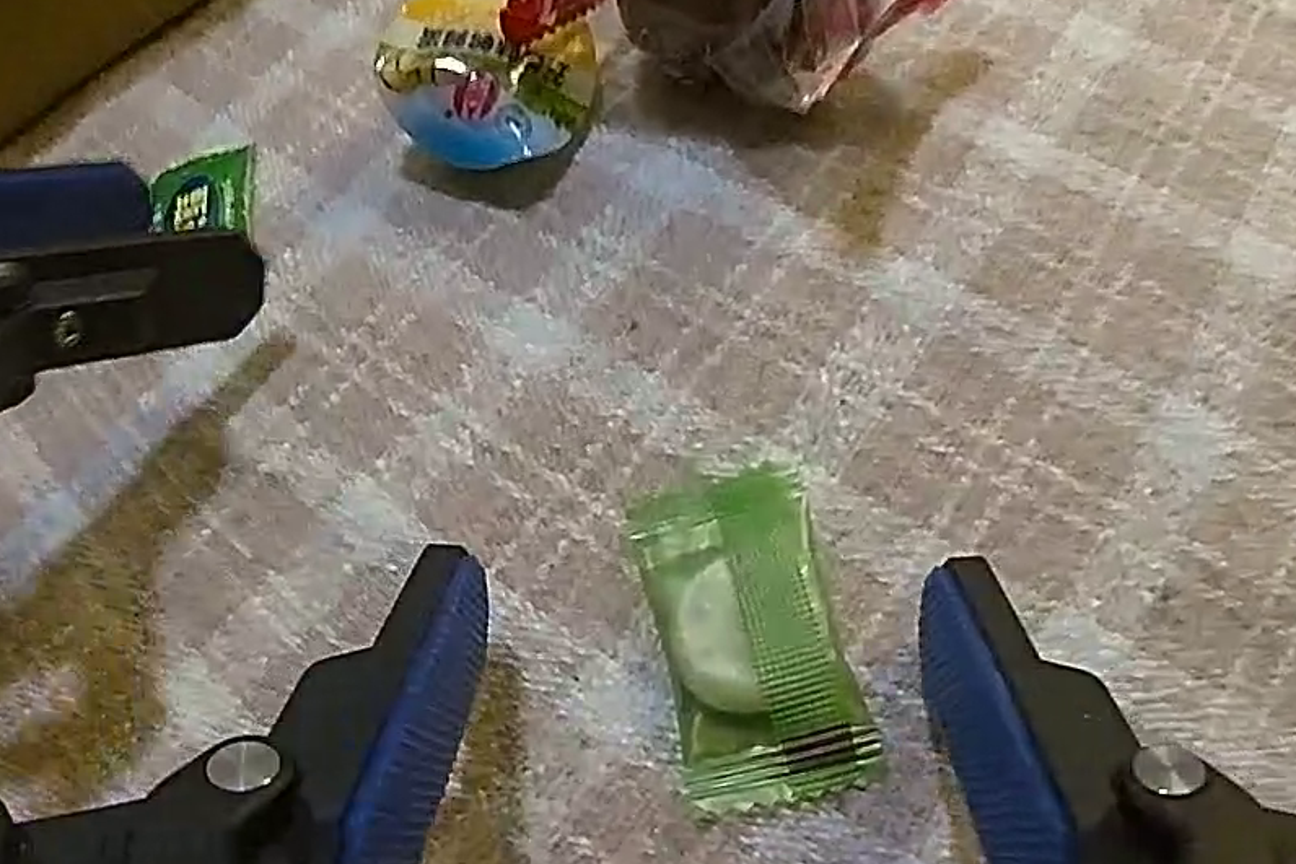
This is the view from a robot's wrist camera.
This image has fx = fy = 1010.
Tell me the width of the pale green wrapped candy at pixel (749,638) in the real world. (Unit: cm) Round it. 2
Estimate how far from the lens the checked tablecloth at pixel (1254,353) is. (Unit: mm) 142
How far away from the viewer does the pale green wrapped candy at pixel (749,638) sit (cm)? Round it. 12
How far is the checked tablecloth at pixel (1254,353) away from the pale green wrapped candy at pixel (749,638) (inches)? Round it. 4
